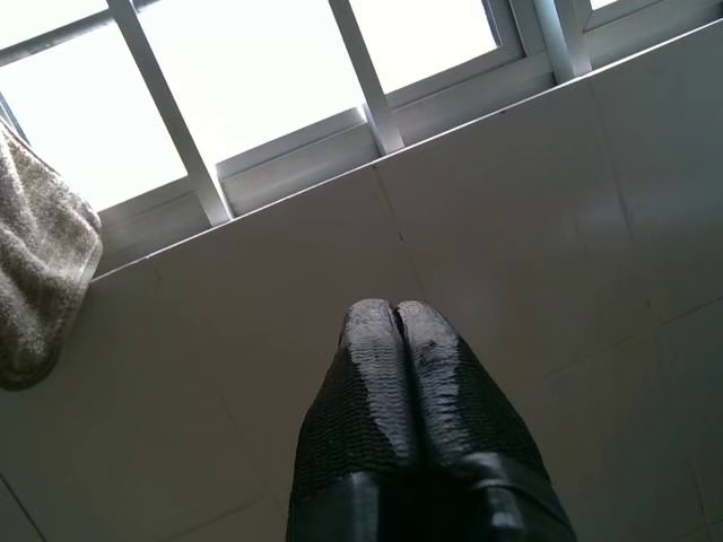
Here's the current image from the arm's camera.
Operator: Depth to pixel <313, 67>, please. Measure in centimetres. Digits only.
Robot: 43.2
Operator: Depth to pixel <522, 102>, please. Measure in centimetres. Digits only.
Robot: 36.1
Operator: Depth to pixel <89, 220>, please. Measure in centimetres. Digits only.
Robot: 39.5
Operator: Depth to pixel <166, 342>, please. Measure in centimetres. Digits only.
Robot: 36.0
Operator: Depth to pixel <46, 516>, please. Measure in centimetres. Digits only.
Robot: 37.7
